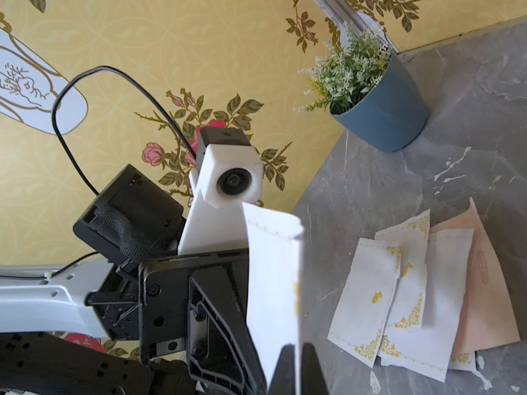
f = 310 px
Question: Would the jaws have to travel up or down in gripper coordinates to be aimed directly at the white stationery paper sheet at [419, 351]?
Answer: down

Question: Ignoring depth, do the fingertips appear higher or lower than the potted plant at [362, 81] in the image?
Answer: lower

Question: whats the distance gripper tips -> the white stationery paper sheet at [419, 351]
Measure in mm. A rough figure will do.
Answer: 268

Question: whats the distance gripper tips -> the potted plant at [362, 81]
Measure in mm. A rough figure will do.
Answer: 422

